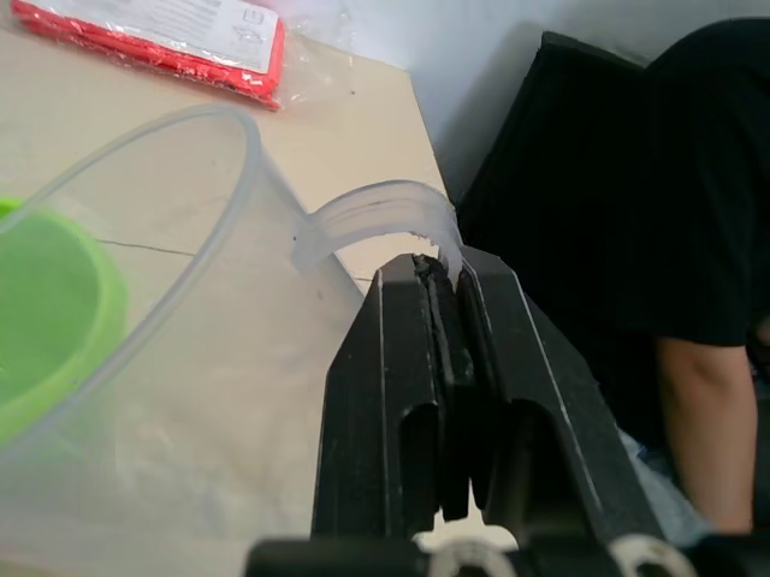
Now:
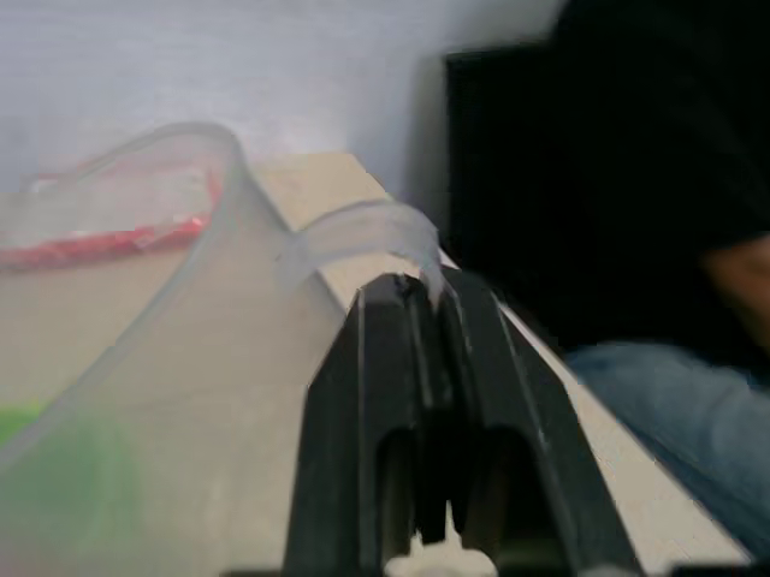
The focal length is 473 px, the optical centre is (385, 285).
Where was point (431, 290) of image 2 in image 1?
on the gripper
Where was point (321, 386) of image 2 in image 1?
on the gripper
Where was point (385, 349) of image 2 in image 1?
on the gripper
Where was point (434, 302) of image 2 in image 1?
on the gripper
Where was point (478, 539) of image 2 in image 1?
on the gripper
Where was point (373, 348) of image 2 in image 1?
on the gripper
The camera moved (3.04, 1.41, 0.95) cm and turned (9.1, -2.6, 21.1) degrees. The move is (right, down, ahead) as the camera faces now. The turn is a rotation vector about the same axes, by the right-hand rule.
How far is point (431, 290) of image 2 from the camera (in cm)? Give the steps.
Match in image 1: it moves with the camera, so can't triangulate
Depth by eye ~ 7.9 cm
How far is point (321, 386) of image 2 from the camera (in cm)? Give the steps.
Match in image 1: it moves with the camera, so can't triangulate
Depth by eye ~ 6.4 cm
